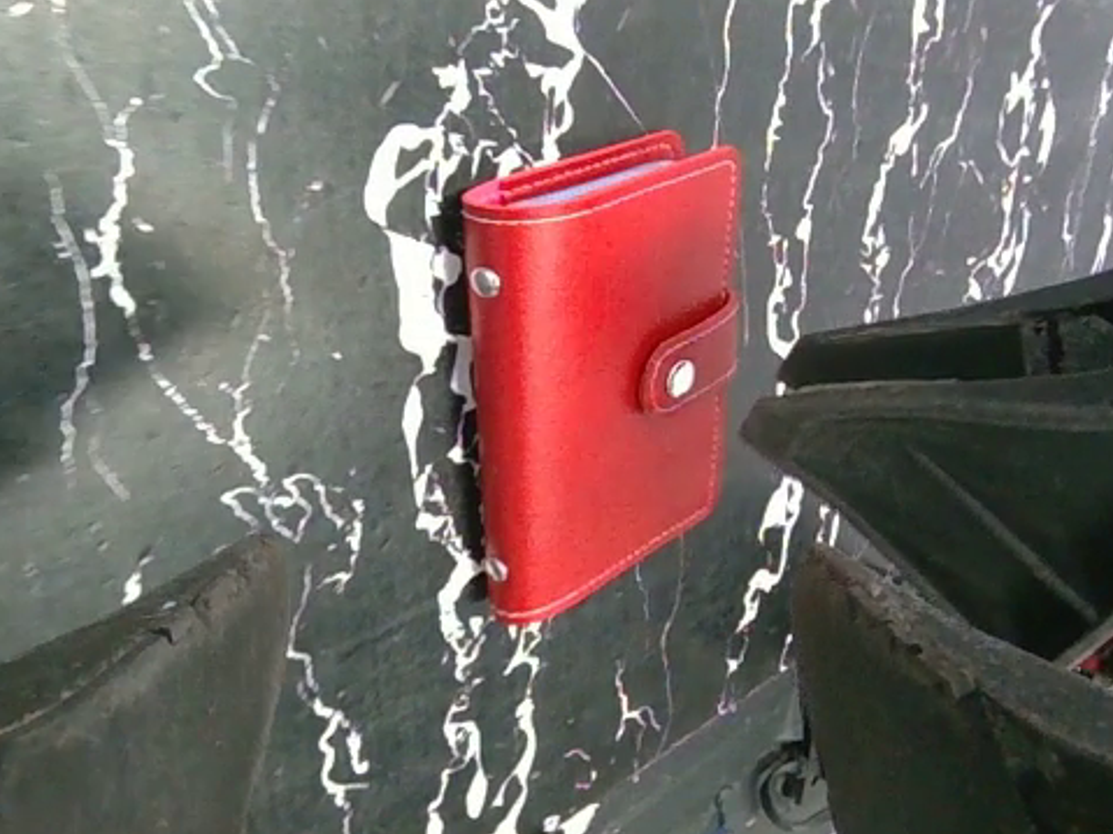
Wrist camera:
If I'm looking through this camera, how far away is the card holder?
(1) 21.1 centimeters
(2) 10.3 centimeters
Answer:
1
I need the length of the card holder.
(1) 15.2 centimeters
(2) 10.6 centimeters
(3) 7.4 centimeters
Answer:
2
